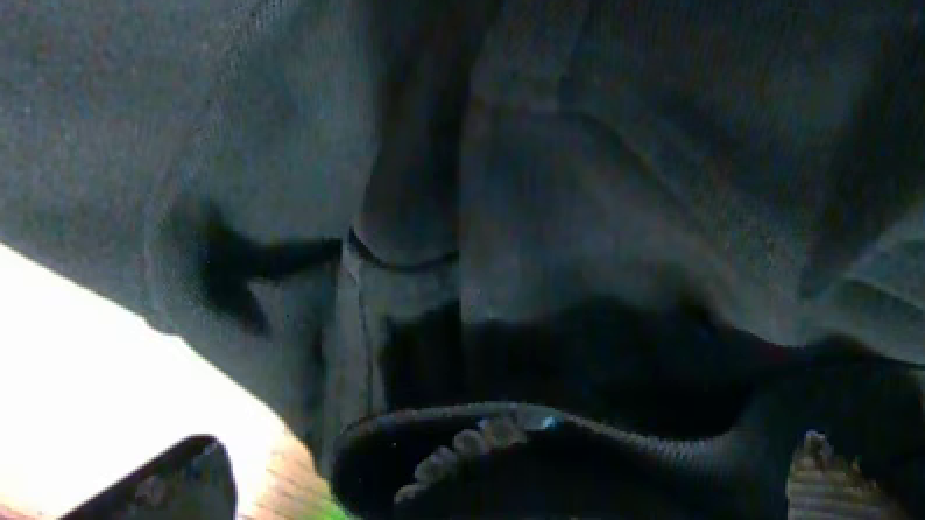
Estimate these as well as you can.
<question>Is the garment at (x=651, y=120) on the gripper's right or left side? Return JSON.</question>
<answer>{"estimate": "right"}</answer>
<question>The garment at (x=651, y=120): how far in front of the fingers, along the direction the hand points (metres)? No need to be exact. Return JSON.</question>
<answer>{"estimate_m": 0.03}</answer>
